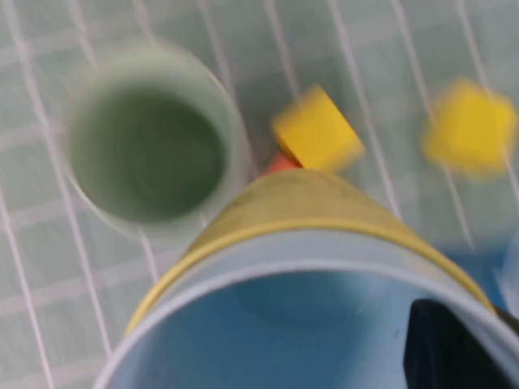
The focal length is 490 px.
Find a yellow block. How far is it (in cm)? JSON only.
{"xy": [312, 131], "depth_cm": 30.0}
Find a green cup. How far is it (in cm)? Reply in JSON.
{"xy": [156, 145], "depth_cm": 31.3}
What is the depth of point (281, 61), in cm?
32.3
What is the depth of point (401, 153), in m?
0.329
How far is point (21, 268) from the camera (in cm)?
31.7
